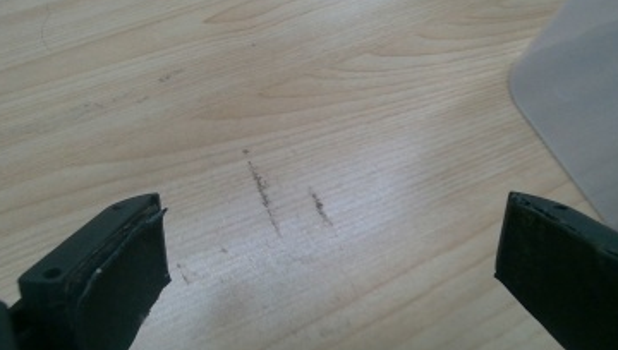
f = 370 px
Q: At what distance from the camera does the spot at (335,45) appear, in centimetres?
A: Maybe 20 cm.
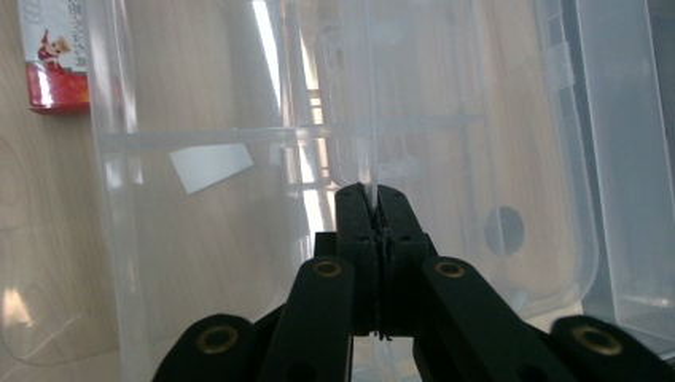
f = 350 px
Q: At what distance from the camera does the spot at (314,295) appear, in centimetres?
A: Maybe 6 cm.
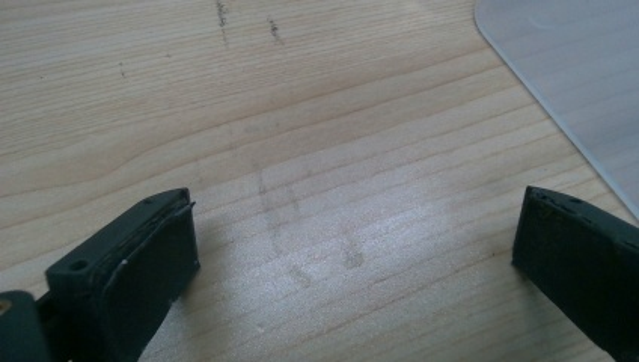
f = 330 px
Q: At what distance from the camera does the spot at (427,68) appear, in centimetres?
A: Maybe 13 cm.
